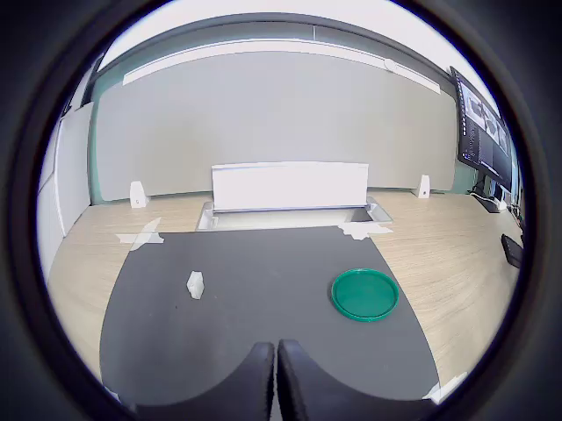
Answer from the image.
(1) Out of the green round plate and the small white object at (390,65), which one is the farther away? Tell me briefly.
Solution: The small white object.
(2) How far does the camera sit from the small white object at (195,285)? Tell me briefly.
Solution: 0.251 meters, roughly.
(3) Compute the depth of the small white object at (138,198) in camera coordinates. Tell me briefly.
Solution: Roughly 0.458 meters.
